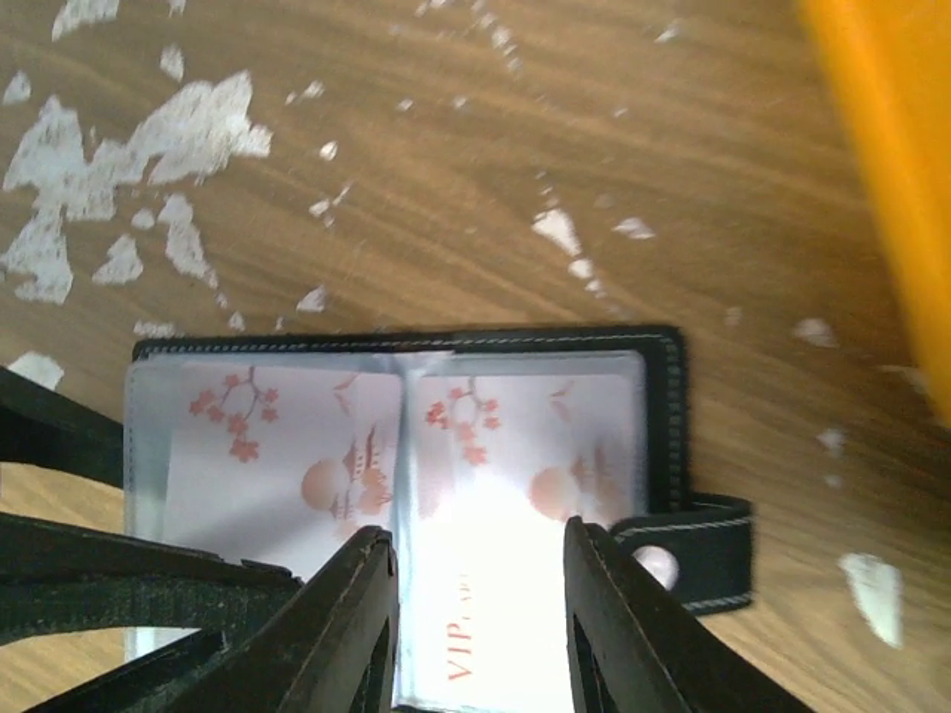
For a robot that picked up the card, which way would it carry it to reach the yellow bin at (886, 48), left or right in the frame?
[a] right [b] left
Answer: a
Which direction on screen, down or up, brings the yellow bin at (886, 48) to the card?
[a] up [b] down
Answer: b
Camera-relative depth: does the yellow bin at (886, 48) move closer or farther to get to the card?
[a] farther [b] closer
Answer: a
